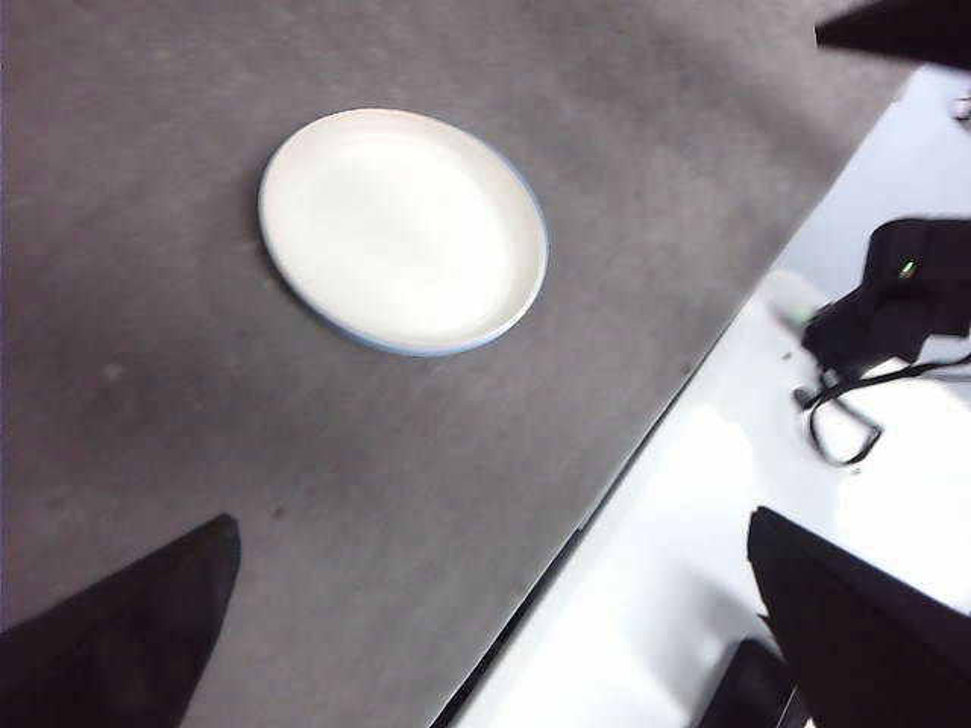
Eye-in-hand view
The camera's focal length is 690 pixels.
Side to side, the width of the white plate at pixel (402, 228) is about 21 cm.
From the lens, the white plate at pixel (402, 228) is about 51 cm away.
